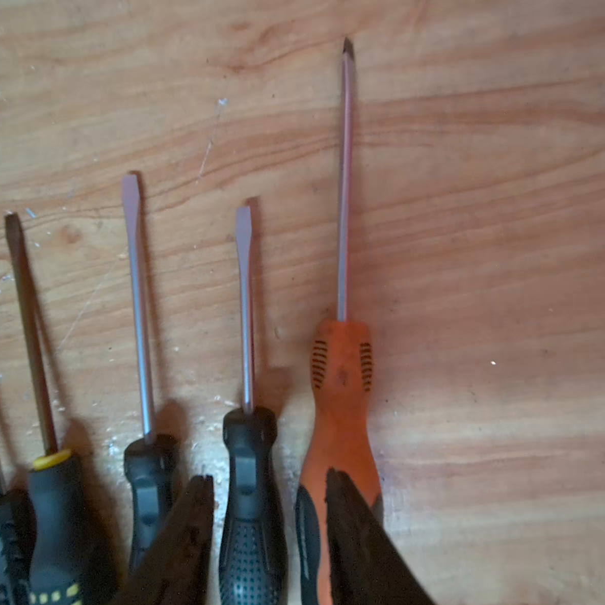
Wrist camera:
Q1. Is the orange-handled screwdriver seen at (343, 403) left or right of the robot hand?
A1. Pretty sure it's right.

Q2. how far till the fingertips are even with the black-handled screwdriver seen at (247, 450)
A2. About 0.024m.

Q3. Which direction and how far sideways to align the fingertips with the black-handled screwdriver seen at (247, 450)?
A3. I'd say 0.009m left.

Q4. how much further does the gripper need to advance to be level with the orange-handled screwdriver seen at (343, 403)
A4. Estimated 0.027m.

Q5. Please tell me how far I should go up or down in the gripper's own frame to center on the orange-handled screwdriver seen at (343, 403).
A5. That's 0.007m up, gripper frame.

